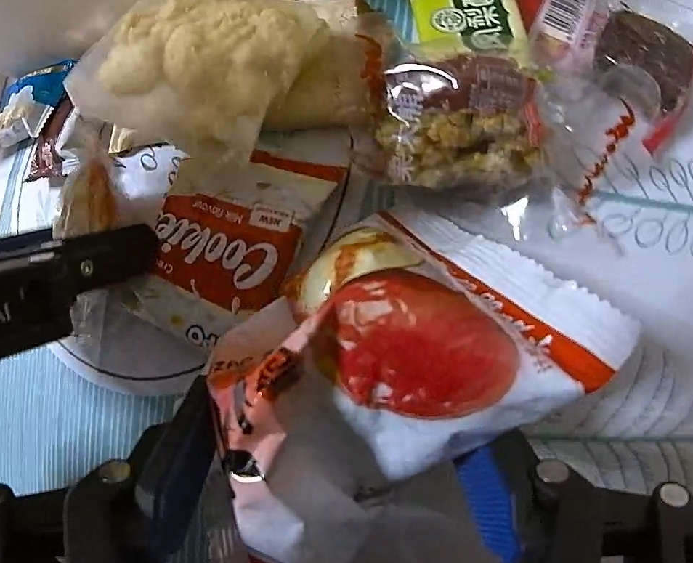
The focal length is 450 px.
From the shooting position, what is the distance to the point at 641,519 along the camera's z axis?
0.064 metres

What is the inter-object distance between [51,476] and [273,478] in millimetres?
185

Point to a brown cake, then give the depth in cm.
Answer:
[642,65], 12.3 cm

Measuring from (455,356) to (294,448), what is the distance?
0.123 feet

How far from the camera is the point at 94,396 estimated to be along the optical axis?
0.180m

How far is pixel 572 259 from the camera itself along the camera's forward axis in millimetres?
142

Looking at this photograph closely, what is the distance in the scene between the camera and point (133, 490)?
0.072 metres

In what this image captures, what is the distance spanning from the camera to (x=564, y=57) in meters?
0.140

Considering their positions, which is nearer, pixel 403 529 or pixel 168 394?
pixel 403 529

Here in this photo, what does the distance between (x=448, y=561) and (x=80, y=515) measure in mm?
120

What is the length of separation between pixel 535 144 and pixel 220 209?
0.367 ft

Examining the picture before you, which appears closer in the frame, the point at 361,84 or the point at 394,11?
the point at 361,84

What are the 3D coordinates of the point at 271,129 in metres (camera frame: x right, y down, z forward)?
(-0.029, -0.059, 0.165)

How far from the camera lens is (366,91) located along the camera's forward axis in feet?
0.432

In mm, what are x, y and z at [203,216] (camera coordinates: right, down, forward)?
(-53, -24, 158)

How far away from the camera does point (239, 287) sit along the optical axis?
0.153m

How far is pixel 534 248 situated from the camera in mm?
145

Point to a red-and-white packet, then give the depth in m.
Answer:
(423,349), 0.087 m

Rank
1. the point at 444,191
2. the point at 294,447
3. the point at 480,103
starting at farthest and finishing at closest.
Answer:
the point at 444,191 → the point at 480,103 → the point at 294,447
